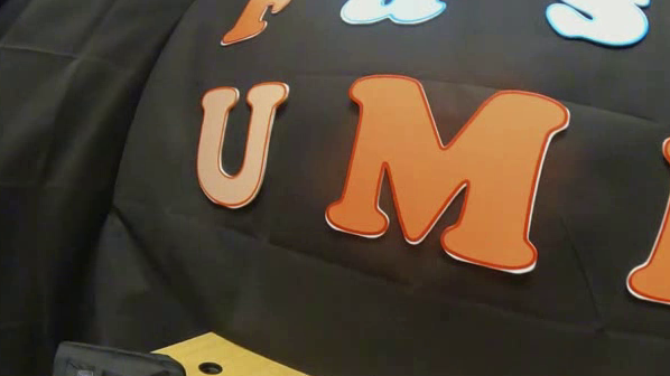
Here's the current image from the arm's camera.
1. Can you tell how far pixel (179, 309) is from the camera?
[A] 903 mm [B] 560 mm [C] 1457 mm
A
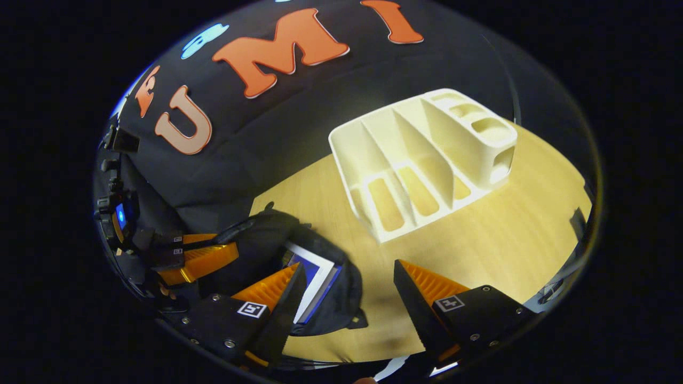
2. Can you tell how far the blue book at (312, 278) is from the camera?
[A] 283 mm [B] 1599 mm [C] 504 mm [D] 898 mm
A
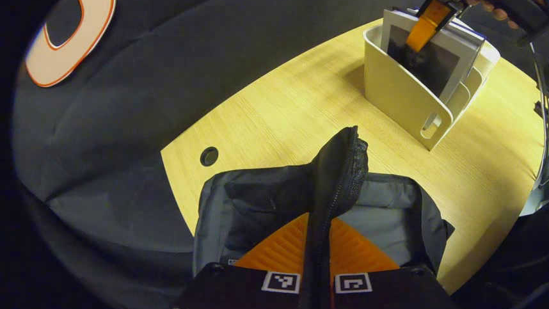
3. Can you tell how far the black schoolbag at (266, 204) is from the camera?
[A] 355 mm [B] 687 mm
A
